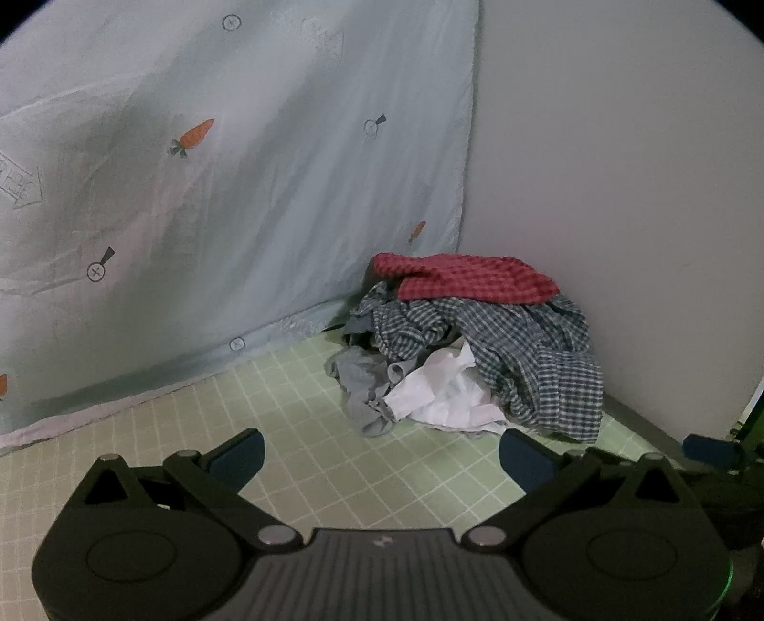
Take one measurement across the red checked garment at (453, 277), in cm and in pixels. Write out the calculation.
Physical span ≈ 30.8 cm
Edge pixels: (381, 276), (553, 280)
Span in the image = √((553 − 381)² + (280 − 276)²) = 172 px
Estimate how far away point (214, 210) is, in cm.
40.4
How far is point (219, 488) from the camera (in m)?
0.07
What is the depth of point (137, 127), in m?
0.28
